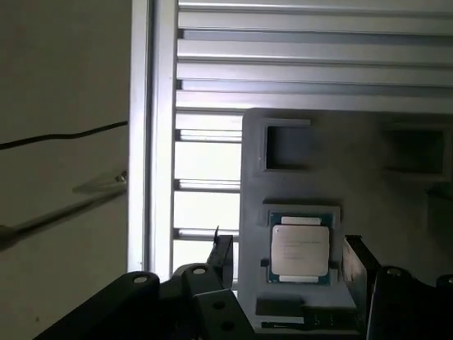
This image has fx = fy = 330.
Prompt: What would you say the width of the square silver-faced cpu is? Reply in plain English.
Response: Just about 4.3 cm.

Prompt: From the camera, how far is the square silver-faced cpu? Reply in plain English.
Response: Depth: 23.8 cm.

